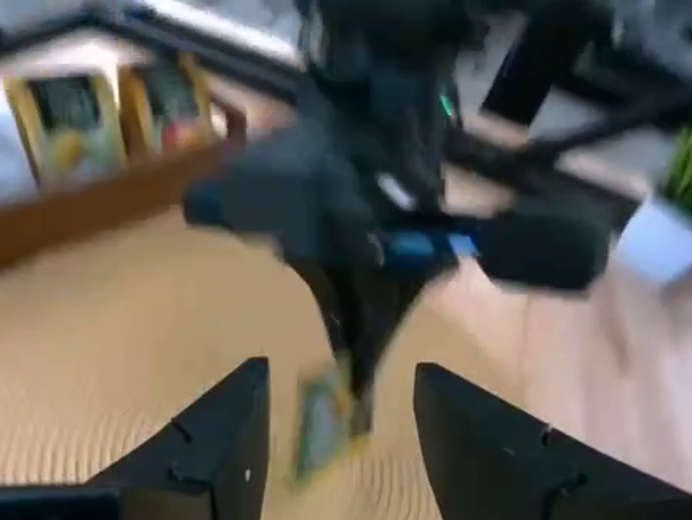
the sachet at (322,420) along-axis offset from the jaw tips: 12 centimeters
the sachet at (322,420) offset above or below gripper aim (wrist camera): down: 9 centimeters
